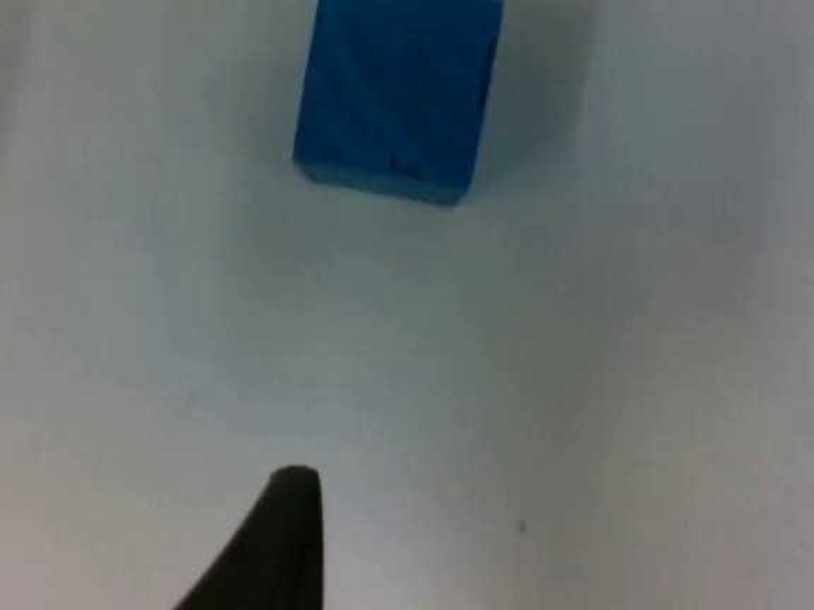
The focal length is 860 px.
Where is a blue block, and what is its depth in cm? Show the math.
Position in the image: (396, 85)
Edges: (304, 71), (485, 103)
Apparent size = sqrt((485 - 304)^2 + (103 - 71)^2) = 184 px
Real size: about 4.8 cm
Distance from the camera = focal length * real size / apparent size = 860 * 4.8 / 184 = 22.4 cm
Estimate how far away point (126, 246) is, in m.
0.280
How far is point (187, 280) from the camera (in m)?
0.279
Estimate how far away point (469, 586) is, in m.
0.276
